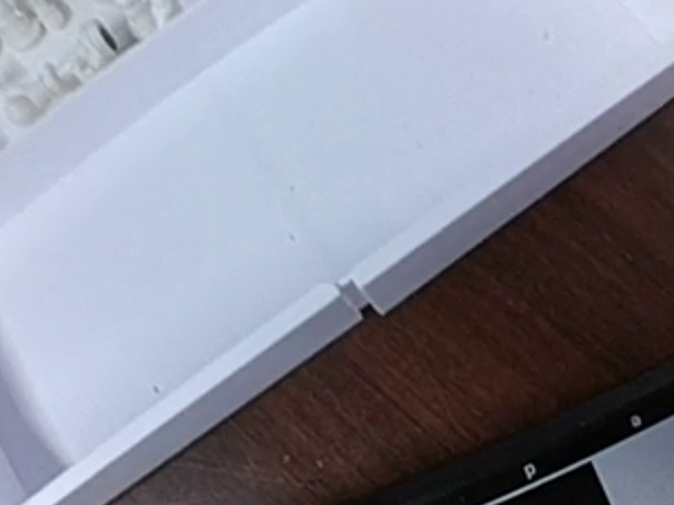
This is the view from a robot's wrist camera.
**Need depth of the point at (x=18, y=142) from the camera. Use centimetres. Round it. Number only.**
22

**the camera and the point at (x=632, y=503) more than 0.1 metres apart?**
yes

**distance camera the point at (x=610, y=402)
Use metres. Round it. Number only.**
0.19

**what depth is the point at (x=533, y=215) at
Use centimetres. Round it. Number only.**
22

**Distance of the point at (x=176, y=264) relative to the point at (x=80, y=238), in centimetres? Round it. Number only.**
4

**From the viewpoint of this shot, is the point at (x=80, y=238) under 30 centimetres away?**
yes

